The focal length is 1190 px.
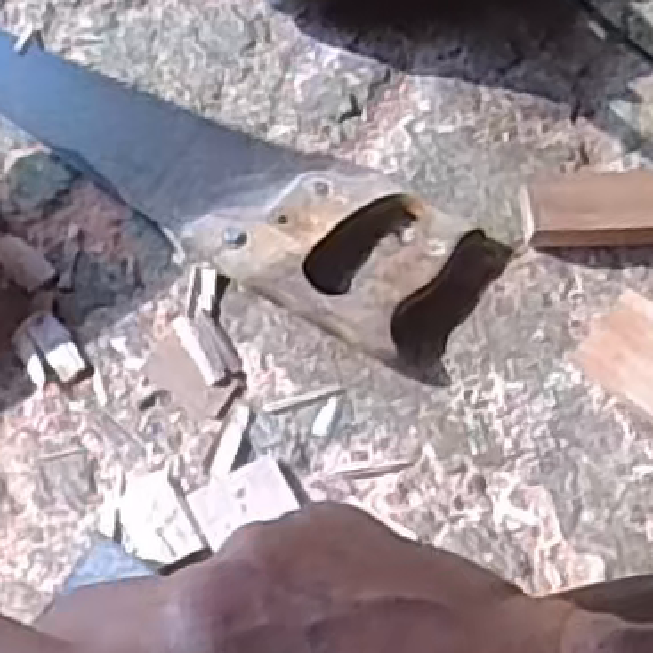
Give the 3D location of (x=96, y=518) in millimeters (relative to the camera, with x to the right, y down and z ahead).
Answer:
(-142, 118, 749)

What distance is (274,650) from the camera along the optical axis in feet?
0.760

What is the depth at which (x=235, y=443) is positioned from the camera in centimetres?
75.9

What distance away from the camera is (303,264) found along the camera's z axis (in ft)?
2.553

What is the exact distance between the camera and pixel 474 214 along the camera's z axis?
32.18 inches

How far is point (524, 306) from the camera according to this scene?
792 mm

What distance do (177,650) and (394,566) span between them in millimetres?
51

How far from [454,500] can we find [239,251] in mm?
212

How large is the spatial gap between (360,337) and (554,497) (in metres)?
0.157

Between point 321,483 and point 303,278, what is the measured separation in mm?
131

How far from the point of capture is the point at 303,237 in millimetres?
787

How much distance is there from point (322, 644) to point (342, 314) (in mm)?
532

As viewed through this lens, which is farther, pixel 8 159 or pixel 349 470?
pixel 8 159

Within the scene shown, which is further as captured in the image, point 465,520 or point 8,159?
point 8,159

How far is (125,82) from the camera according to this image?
870 mm

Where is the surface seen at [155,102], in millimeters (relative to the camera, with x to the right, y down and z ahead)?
(-125, -164, 862)

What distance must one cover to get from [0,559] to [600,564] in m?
0.366

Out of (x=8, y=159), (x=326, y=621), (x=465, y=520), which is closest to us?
(x=326, y=621)

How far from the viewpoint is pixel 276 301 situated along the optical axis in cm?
79.1

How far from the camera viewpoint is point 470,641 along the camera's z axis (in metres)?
0.242

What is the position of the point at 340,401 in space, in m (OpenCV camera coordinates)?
(0.009, 0.048, 0.775)

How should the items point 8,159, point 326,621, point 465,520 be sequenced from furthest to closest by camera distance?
point 8,159 → point 465,520 → point 326,621
